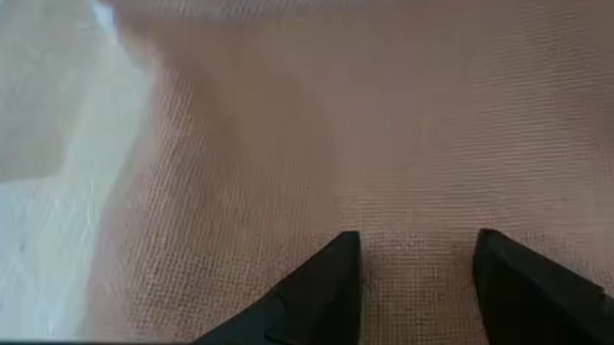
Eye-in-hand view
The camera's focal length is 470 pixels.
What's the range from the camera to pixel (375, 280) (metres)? 0.109 metres
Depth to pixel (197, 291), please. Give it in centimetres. 12.0 centimetres
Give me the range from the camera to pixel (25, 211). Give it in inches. 5.6 inches
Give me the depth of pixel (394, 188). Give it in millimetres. 120 millimetres
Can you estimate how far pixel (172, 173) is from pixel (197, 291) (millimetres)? 34 millimetres
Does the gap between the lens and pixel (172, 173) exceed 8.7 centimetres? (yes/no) yes
